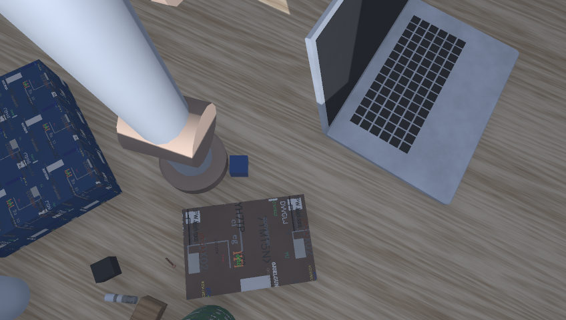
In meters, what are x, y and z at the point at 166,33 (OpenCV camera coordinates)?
(-0.216, -0.235, 0.611)

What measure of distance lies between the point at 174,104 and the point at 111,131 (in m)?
0.31

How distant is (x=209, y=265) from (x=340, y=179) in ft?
0.80

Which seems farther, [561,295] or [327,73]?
[561,295]

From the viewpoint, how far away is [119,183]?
20.79 inches

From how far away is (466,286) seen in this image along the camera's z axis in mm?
510

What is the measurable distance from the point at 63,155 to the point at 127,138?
6.56 inches

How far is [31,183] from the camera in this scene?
0.45m

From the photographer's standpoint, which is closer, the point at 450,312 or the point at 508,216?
the point at 450,312

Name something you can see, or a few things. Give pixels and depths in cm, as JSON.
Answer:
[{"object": "battery", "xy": [121, 298], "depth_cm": 47.1}, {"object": "laptop", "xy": [406, 87], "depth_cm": 59.1}, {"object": "book", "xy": [247, 246], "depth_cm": 47.9}, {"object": "block", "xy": [105, 269], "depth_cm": 46.5}]

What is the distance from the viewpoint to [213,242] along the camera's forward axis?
478 mm

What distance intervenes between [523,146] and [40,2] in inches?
27.20

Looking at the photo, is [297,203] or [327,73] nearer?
[327,73]

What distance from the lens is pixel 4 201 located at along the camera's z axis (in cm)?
43.7

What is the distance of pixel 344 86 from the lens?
530mm

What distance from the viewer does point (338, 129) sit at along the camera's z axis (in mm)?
561

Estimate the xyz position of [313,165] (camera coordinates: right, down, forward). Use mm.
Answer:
(51, 10, 553)

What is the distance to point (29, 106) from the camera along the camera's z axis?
0.48 metres
